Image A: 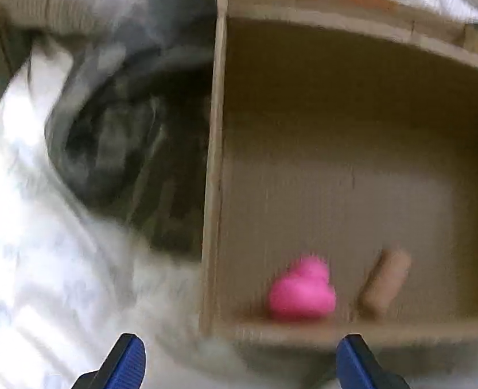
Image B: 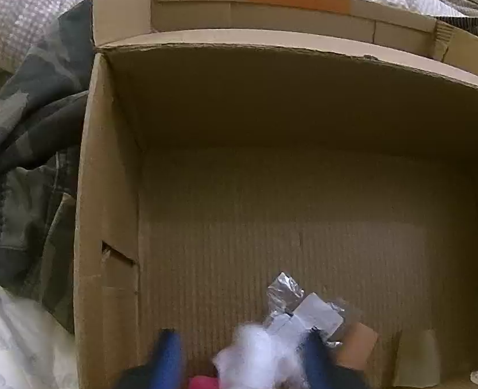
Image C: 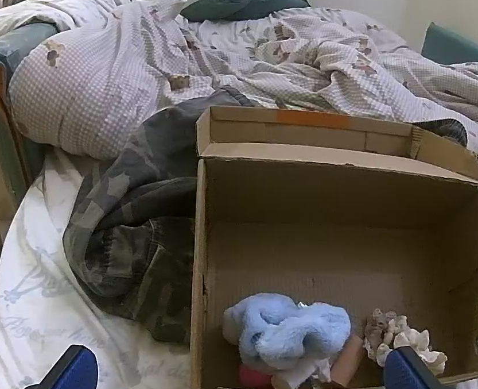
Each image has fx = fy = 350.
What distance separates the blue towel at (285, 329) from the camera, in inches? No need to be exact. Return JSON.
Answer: {"result_in": 9}
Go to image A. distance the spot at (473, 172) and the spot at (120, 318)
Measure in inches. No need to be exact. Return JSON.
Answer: {"result_in": 13}
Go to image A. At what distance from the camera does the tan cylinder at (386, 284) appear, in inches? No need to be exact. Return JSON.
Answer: {"result_in": 10}
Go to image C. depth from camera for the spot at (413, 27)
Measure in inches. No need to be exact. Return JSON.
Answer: {"result_in": 62}
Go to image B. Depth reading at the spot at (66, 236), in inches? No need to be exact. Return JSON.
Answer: {"result_in": 8}
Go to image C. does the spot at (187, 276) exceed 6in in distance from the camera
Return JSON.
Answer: {"result": true}
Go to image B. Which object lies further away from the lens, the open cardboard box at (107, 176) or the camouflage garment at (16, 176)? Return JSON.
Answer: {"result": "camouflage garment"}
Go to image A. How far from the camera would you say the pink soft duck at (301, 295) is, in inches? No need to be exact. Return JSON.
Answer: {"result_in": 8}
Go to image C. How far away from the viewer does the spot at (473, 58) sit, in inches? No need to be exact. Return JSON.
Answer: {"result_in": 45}
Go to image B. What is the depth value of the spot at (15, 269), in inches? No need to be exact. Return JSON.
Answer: {"result_in": 8}
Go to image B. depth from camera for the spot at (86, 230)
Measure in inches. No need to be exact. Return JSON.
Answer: {"result_in": 5}
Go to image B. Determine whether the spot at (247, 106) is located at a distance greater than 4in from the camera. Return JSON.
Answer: {"result": true}
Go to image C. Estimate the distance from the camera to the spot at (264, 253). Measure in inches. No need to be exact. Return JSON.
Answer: {"result_in": 14}
